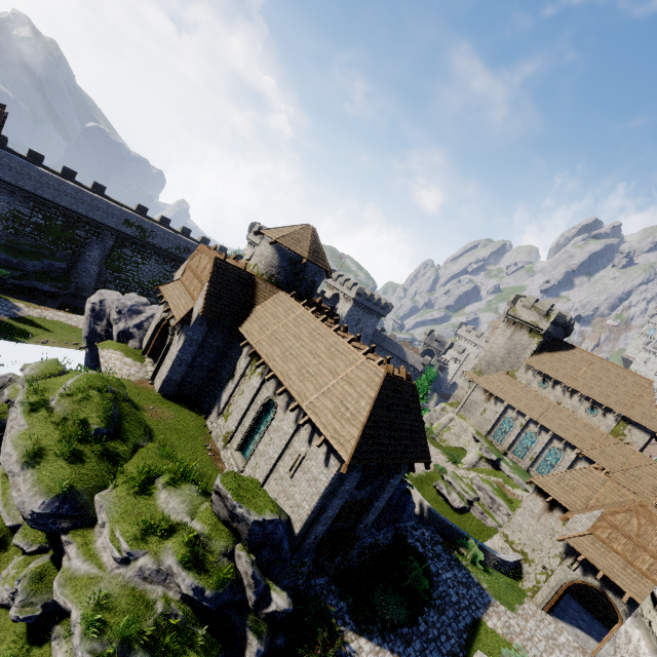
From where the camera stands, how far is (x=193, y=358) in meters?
21.0

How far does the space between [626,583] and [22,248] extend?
5447 cm

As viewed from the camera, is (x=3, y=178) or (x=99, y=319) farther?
(x=3, y=178)

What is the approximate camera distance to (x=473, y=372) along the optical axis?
52.0 metres

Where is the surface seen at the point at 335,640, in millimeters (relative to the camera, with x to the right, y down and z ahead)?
(269, 12552, 13234)

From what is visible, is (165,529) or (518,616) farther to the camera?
(518,616)

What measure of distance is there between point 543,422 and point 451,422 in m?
11.7

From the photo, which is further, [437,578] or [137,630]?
[437,578]

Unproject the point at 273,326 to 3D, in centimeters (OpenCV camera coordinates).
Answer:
(-333, -9, 1991)

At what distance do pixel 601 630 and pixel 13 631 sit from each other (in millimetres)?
33631

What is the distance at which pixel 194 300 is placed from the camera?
20500 mm

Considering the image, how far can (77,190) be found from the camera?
35.7 m

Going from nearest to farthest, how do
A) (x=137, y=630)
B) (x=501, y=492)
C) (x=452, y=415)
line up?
(x=137, y=630) → (x=501, y=492) → (x=452, y=415)

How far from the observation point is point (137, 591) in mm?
10891

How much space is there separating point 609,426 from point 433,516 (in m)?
30.2

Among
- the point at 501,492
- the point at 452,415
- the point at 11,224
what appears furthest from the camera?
the point at 452,415

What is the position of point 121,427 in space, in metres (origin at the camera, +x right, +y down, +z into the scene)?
(-9.64, 4.62, 15.30)

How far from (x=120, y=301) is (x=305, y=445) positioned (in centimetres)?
1906

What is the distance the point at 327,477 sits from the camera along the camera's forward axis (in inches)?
541

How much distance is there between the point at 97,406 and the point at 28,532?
4947 millimetres

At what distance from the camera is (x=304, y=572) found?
14836mm

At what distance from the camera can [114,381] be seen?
58.1ft

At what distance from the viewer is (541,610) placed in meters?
21.3
